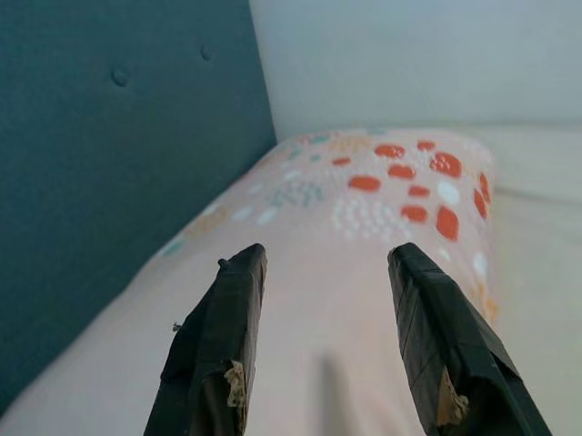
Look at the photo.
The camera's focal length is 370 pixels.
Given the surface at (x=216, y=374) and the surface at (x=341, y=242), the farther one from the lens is the surface at (x=341, y=242).
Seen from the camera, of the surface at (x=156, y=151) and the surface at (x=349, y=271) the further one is the surface at (x=156, y=151).
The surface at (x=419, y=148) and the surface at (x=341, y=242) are 20 cm apart.
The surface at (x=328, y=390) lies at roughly 17 cm from the camera.
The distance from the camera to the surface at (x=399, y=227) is 28 cm.
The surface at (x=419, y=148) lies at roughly 40 cm from the camera.
